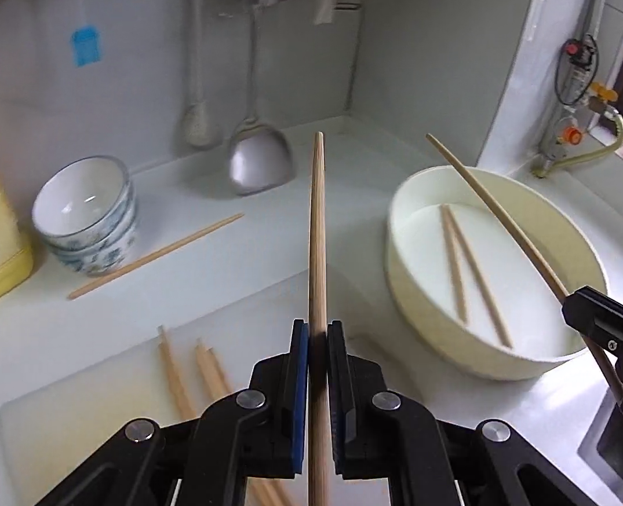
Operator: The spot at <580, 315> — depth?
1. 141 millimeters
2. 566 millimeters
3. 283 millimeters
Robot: 1
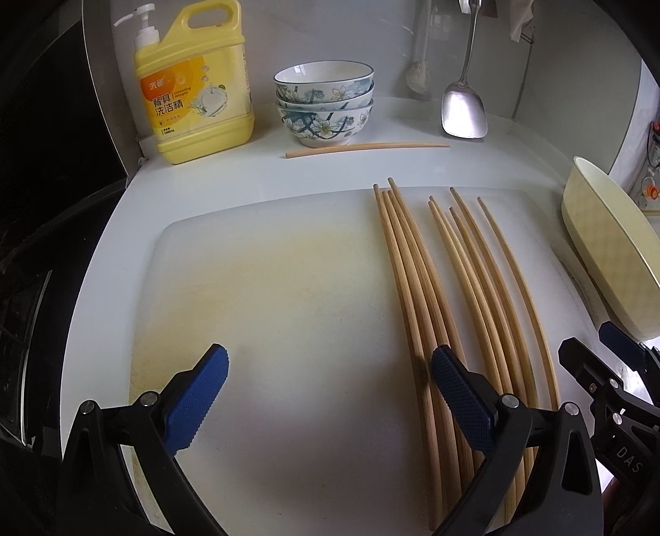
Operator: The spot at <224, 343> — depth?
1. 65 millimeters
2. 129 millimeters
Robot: 2
